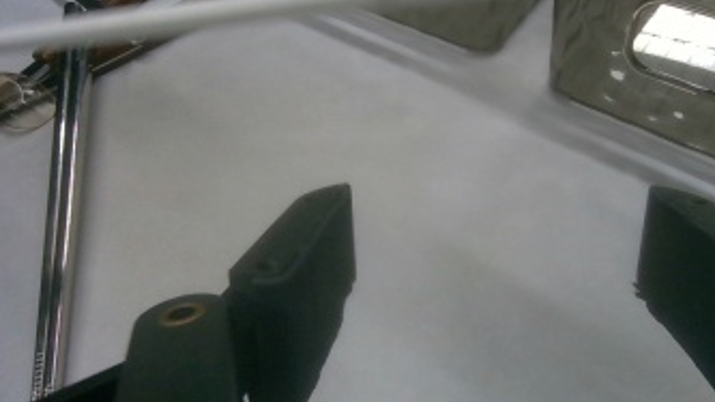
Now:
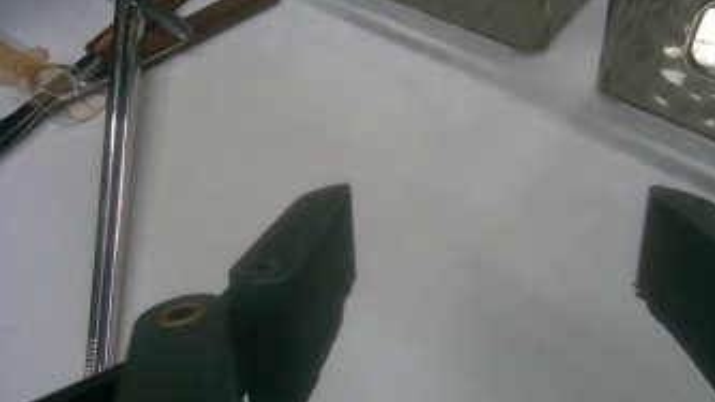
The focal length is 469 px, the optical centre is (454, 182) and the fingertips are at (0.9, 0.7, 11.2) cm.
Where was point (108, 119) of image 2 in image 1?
[57, 128]
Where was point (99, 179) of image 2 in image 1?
[47, 189]
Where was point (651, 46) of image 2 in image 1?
[596, 45]
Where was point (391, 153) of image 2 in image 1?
[351, 155]
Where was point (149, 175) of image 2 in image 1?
[101, 183]
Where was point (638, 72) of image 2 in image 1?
[587, 71]
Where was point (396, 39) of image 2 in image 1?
[352, 42]
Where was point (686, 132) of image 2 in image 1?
[633, 128]
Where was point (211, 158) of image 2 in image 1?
[165, 164]
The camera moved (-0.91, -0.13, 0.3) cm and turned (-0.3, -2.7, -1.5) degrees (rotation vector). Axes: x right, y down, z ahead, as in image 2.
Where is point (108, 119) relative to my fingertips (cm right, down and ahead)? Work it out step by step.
Same point in image 1: (57, 128)
Lens distortion: small, but there's too little parallax to triangulate reliably
Estimated depth ~ 22.3 cm
Right of the camera ~ -16.7 cm
Down from the camera ~ -3.1 cm
Offset = (right, down, depth) - fingertips = (-16.7, -3.1, 22.3) - (0.9, 0.7, 11.2) = (-17.6, -3.8, 11.1) cm
Between the fingers? no
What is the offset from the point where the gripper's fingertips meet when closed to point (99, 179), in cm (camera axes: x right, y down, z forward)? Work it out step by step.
Same point in image 1: (47, 189)
Lens distortion: small
Corrected for the turn = (47, 189) rotated by (0.3, 2.7, 1.5) degrees = (84, 176)
Shift in x = 84 - 99 = -15 px
Pixels from centre = 84 - 454 = -370 px
Depth = (focal length * move right - pixels from centre * move ahead) / shift = (469 * (-0.91) - (-370) * 0.3) / (-15) = (-426.79 - (-111)) / (-15) = -315.79 / (-15) = 21.1 cm
Right of the camera ~ -16.2 cm
Down from the camera ~ -0.1 cm
Offset = (right, down, depth) - fingertips = (-16.2, -0.1, 21.1) - (0.9, 0.7, 11.2) = (-17.1, -0.8, 9.9) cm
Between the fingers? no
